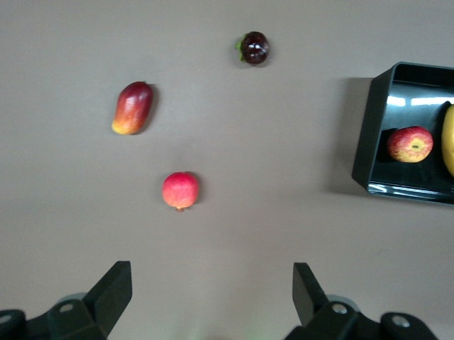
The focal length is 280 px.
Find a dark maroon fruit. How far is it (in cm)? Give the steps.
Pixel: (252, 47)
Opposite edges: (240, 52), (268, 43)
Apparent size = √((268 − 240)² + (52 − 43)²) = 29 px
Real size ≈ 5.7 cm
Distance from the camera = focal length × real size ÷ apparent size = 280 × 5.7 ÷ 29 = 55.0 cm
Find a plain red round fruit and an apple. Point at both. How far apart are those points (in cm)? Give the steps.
Plain red round fruit: at (180, 187), depth ≈ 56.9 cm
Apple: at (410, 144), depth ≈ 53.1 cm
Difference in the image plane ≈ 46.1 cm
Depth difference = 56.9 − 53.1 = 3.8 cm
Distance = √(difference in the image plane² + depth difference²) = √(46.1² + 3.8²) = 46.3 cm
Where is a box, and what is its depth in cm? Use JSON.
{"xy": [410, 95], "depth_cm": 57.7}
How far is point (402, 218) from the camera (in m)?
0.625
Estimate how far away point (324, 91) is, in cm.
58.5
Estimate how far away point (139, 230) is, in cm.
66.5
